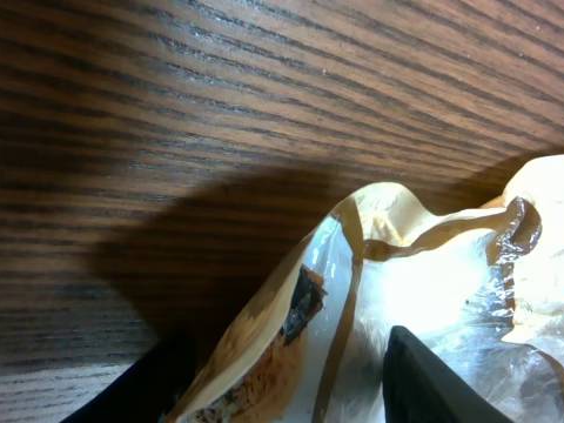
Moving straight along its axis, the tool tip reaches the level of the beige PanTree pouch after 25 millimetres.
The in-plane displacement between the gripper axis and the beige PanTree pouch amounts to 70 millimetres to the right and 2 millimetres up.
